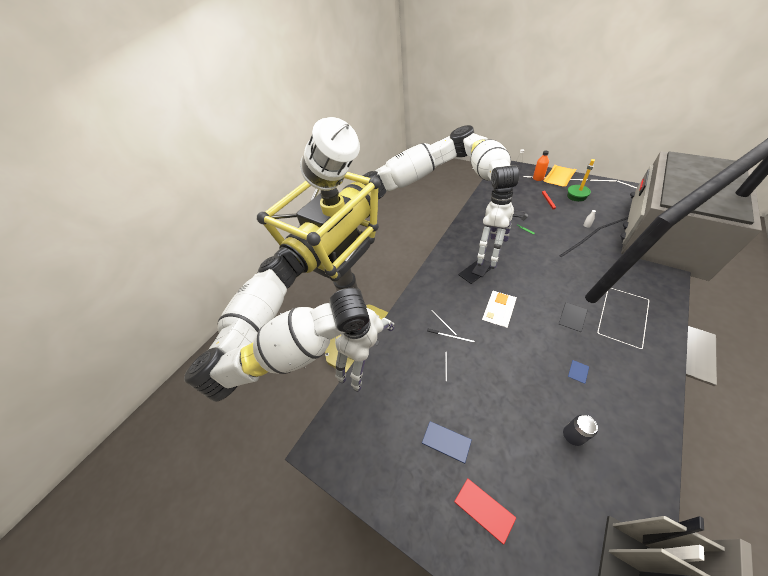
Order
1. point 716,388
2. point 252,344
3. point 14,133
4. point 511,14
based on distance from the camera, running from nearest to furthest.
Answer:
point 252,344 < point 14,133 < point 716,388 < point 511,14

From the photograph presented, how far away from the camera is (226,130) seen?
204.8 cm

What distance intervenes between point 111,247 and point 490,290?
203.2cm

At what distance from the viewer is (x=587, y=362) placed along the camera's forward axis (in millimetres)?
1235

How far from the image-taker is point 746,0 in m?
2.01

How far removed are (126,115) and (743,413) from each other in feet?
12.08

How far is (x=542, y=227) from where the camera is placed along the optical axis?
68.83 inches

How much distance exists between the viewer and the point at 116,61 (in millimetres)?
1494

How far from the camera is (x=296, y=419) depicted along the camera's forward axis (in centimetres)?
201.8

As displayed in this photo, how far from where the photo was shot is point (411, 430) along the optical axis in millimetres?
1143

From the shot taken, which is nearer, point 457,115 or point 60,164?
point 60,164

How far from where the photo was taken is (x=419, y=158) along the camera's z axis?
1.57 m

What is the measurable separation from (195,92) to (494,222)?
1840mm

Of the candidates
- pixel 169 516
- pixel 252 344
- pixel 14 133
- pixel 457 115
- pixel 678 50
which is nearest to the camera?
pixel 252 344

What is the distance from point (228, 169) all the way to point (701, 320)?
3391 mm

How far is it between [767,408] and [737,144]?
80.28 inches

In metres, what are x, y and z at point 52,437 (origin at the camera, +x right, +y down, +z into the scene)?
(-1.899, 0.857, 1.808)

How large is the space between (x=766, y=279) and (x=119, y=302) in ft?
14.38

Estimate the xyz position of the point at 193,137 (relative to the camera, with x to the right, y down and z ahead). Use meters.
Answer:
(-1.143, -0.903, 1.894)

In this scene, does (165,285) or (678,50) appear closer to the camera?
(165,285)

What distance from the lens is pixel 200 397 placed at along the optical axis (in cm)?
218.6

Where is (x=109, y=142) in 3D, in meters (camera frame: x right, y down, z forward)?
(-1.369, -0.726, 1.574)

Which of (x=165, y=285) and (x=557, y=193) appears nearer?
(x=557, y=193)
